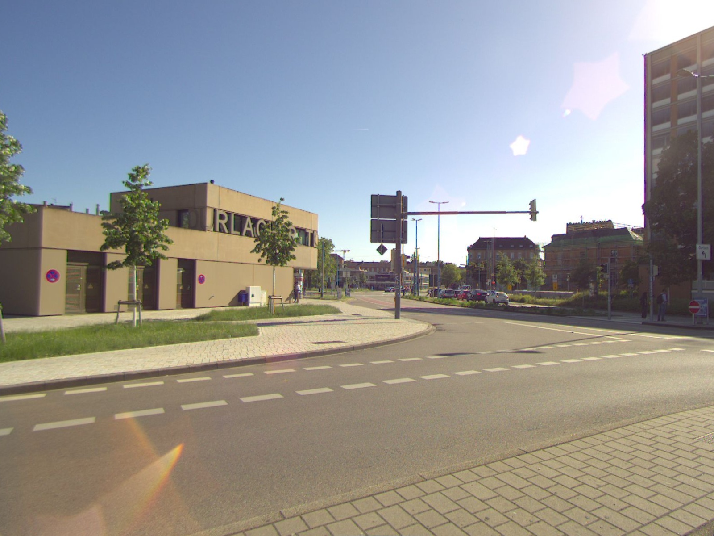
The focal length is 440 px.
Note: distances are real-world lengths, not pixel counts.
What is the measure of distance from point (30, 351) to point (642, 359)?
12.5 meters

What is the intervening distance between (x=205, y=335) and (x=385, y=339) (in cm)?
510

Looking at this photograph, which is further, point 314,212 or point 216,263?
point 314,212

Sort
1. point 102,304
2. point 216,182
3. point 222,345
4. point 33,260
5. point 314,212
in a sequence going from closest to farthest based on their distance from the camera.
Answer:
point 222,345 → point 33,260 → point 102,304 → point 216,182 → point 314,212

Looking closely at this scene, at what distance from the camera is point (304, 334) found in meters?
13.0

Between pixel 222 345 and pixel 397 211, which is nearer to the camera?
pixel 222 345

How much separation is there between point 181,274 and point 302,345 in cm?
1883

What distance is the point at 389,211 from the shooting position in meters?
22.4

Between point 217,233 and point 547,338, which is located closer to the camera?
point 547,338

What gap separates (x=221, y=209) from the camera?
2918cm

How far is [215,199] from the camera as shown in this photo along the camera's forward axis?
28.8 meters

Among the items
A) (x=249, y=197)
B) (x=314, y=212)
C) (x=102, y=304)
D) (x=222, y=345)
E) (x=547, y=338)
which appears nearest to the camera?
(x=222, y=345)

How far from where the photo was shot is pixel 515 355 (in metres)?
9.21

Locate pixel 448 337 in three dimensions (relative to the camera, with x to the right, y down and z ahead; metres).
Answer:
(2.63, 1.91, 12.46)

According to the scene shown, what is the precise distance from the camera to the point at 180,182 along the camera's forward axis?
28.9 metres

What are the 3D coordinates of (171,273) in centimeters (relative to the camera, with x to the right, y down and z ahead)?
(-1051, 31, 2564)

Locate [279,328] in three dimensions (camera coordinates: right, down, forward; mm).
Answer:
(-2620, 1955, 15005)

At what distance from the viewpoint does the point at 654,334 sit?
13516 mm

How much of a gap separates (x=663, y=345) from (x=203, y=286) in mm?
24354

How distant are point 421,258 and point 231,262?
5183 centimetres

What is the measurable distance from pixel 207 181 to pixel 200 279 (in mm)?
5915

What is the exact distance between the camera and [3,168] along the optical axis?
10.0 meters

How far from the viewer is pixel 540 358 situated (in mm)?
8658
